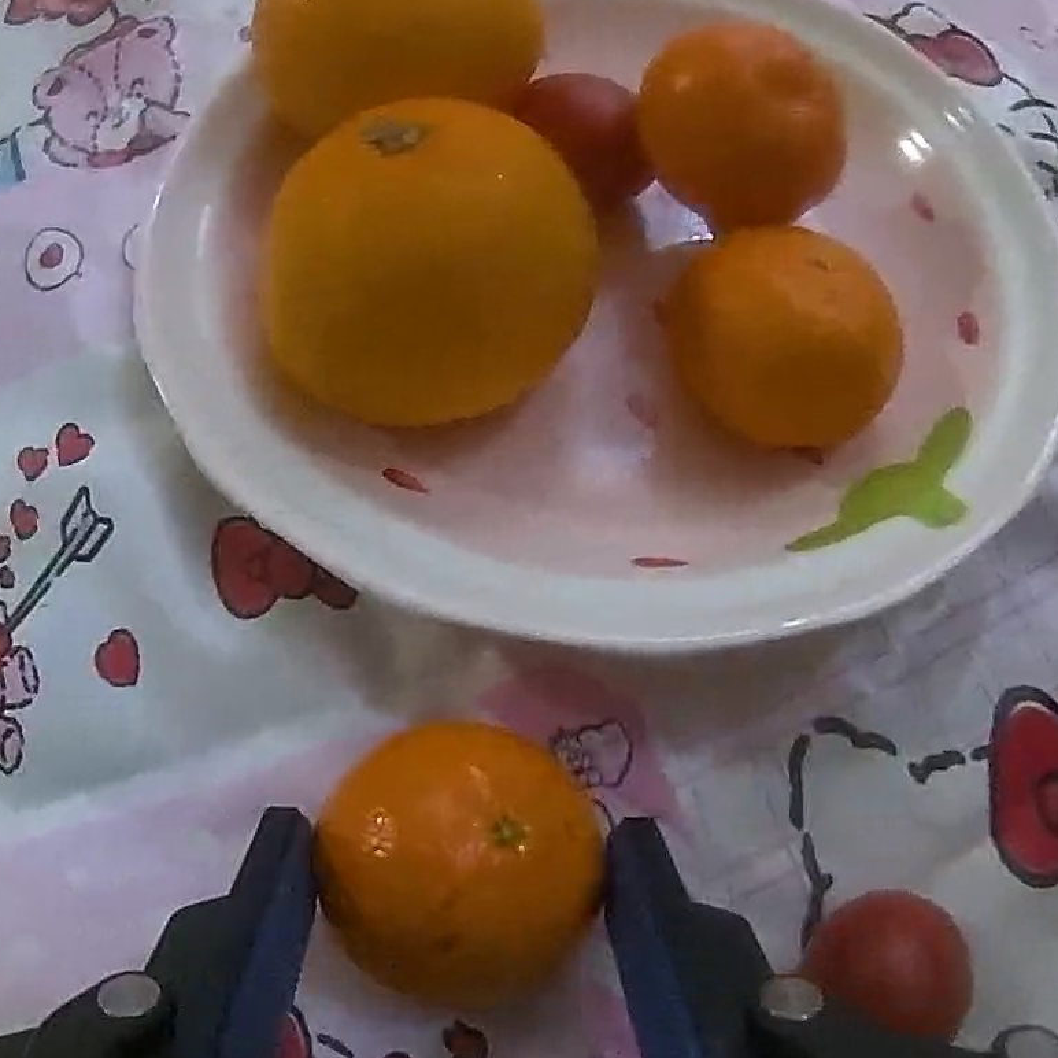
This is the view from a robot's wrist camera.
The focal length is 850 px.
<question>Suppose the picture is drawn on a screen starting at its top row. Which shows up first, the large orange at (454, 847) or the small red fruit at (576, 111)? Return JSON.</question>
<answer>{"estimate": "the small red fruit"}</answer>
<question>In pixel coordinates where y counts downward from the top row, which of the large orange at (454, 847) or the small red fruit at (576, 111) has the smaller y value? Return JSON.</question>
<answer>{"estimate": "the small red fruit"}</answer>
